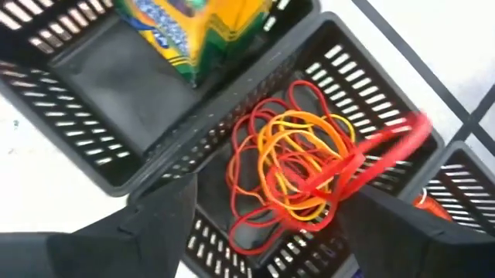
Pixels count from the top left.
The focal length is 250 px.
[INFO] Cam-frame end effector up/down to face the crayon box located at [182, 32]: up
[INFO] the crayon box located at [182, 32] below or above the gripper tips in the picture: above
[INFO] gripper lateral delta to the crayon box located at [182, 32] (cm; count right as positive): -4
